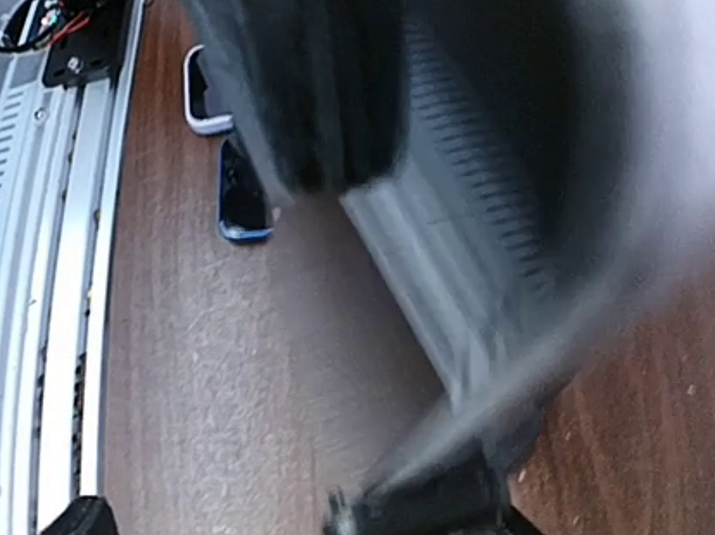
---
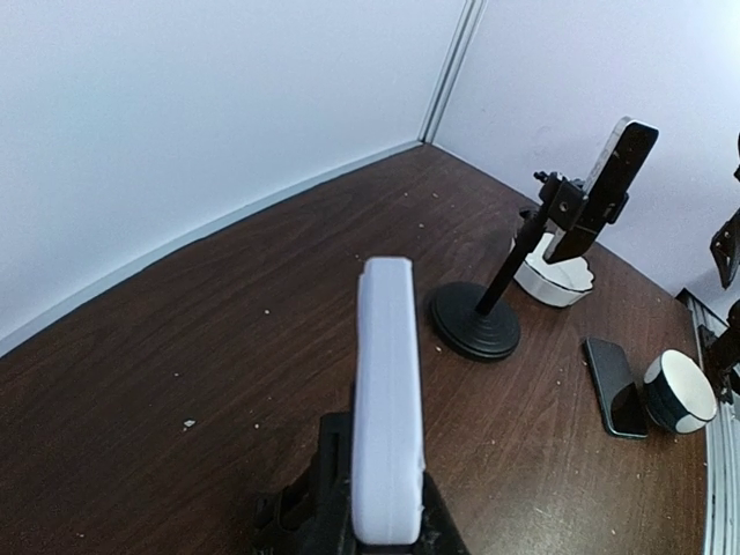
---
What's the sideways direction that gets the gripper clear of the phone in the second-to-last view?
Right.
